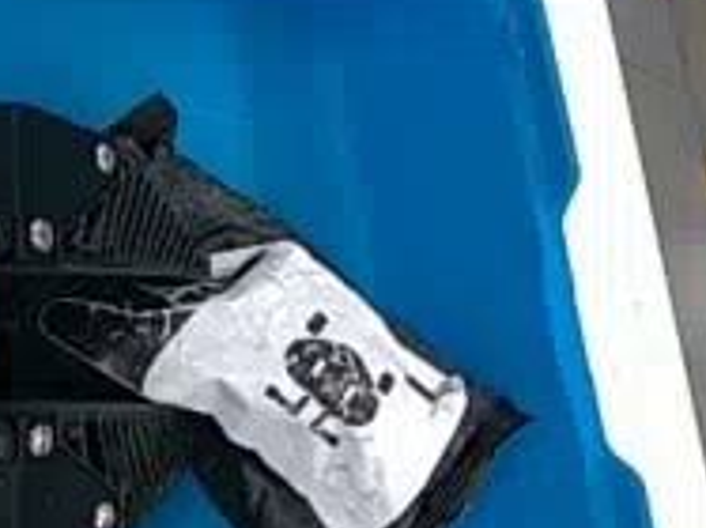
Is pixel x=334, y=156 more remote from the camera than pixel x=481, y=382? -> Yes
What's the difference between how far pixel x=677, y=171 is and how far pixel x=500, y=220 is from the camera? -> The gap is 1.865 m.
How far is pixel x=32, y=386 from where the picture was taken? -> I'd estimate 0.188 m.
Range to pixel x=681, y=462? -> 0.381 m or so.
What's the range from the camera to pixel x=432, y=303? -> I'd say 0.262 m.
